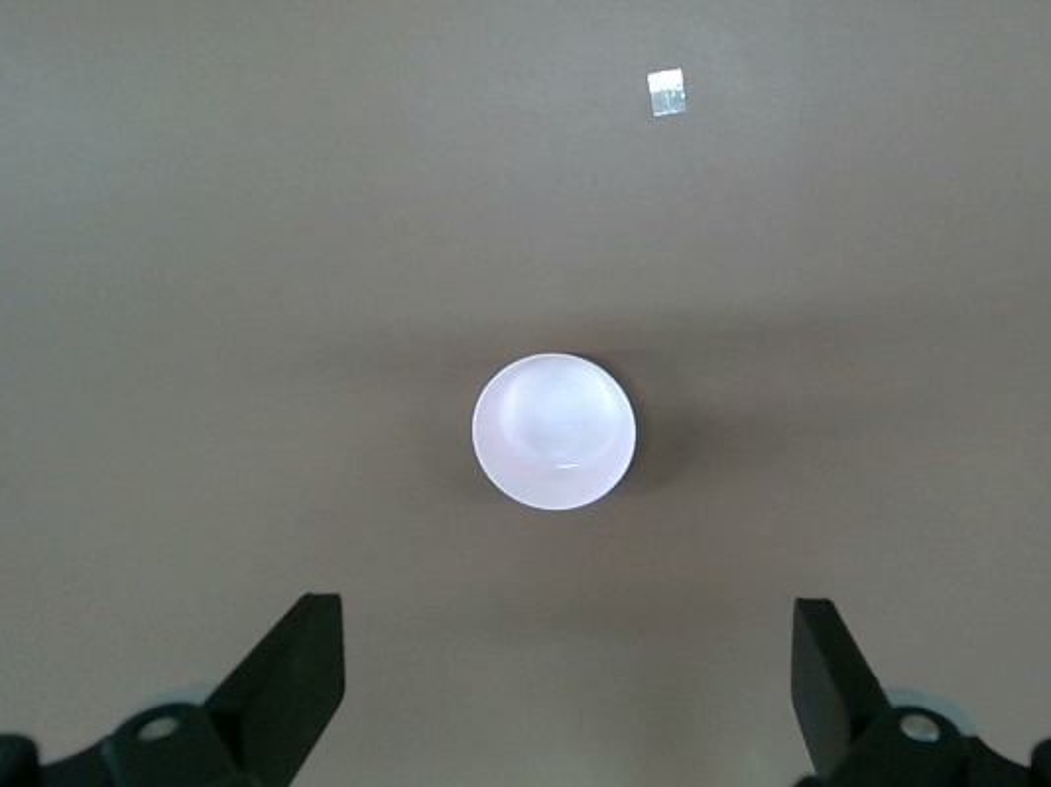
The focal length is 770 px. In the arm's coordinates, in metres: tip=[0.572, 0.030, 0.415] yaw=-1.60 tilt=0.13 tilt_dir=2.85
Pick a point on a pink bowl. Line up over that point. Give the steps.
Pink bowl: pixel (554, 431)
Spot straight below the gripper: (626, 285)
Gap right in the image ~ -0.058 m
Gap up in the image ~ -0.116 m
Image right, in the arm's axes = (cos(yaw), sin(yaw)) = (cos(-1.60), sin(-1.60)) = (-0.029, -1.000)
Image up, in the arm's axes = (-sin(yaw), cos(yaw)) = (1.000, -0.029)
Move = gap right * image right + gap up * image up = -0.058 * (-0.029, -1.000) + (-0.116) * (1.000, -0.029) = (-0.114, 0.061) m
New position = tip + move = (0.572, 0.030) + (-0.114, 0.061) = (0.458, 0.091) m
Length of the move = sqrt((-0.114)**2 + 0.061**2) = 0.129 m
Already lined up (within 0.02 m)? 0.129 >= 0.02, so no
